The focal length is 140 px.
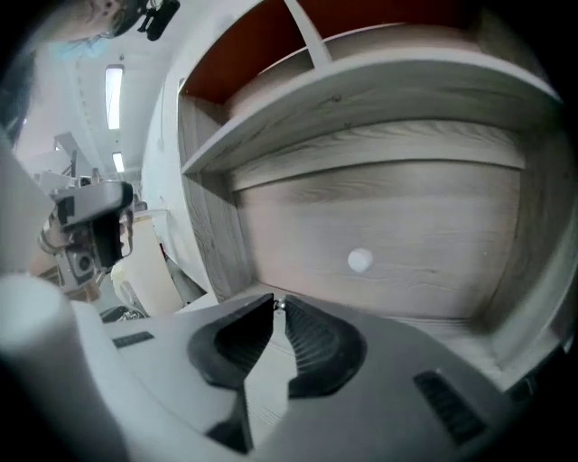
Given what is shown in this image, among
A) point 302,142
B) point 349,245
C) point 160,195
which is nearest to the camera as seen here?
point 302,142

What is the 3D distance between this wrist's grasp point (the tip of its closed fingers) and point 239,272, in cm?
30.2

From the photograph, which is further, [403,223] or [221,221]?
[221,221]

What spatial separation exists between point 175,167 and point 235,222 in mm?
703

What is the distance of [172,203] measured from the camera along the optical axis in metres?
0.840

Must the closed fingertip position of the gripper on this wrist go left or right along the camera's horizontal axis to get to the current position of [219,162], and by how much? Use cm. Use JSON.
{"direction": "left", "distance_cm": 11.9}

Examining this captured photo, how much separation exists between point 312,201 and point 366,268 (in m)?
0.157

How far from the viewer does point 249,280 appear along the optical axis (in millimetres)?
401

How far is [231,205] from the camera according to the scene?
1.132 ft

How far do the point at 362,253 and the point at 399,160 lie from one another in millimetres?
158

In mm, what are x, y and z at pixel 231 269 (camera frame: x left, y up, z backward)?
(144, -108, -352)

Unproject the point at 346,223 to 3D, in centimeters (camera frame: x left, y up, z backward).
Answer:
(-10.6, 1.2, -22.0)

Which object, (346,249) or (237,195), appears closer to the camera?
(346,249)

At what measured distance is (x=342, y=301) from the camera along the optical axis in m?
0.262

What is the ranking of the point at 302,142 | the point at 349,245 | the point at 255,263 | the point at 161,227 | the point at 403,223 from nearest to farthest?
the point at 403,223, the point at 302,142, the point at 349,245, the point at 255,263, the point at 161,227

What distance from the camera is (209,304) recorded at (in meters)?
0.320

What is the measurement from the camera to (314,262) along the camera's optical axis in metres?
0.279

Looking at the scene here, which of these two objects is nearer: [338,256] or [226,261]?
[338,256]

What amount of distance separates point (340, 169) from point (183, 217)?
912 millimetres

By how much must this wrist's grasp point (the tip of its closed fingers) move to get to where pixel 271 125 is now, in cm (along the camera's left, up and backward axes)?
(0.8, 17.7, -3.2)

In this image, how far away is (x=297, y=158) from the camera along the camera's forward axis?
0.216 metres

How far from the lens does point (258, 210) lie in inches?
12.59

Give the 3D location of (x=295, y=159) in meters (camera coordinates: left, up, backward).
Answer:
(-0.020, 0.122, -0.218)

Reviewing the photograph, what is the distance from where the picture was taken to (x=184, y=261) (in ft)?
3.366

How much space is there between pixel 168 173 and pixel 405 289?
4.305 feet

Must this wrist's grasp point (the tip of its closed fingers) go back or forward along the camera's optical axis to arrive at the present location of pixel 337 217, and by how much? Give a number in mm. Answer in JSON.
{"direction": "forward", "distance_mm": 119}

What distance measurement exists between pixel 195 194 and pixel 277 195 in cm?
18.3
